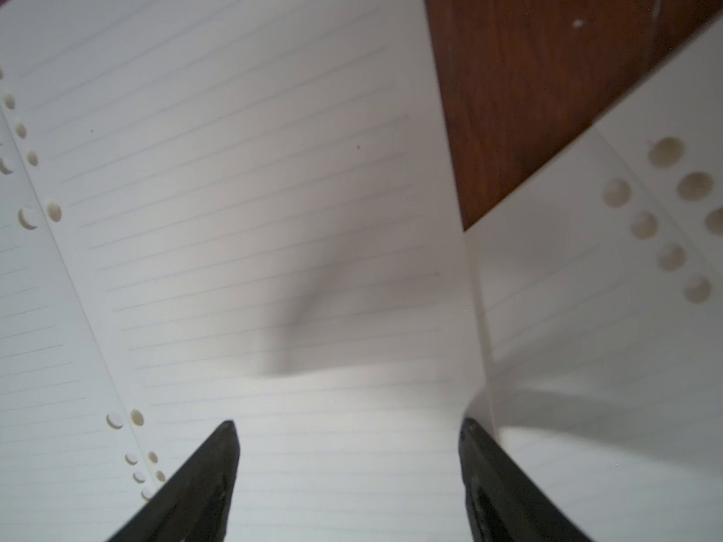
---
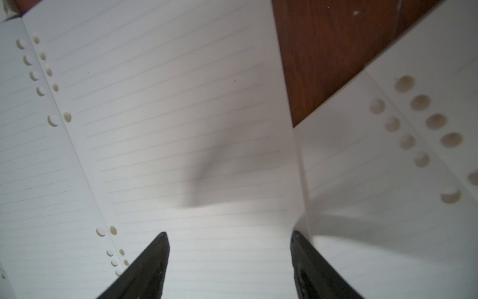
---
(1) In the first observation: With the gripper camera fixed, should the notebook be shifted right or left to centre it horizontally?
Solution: left
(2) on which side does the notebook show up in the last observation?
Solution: right
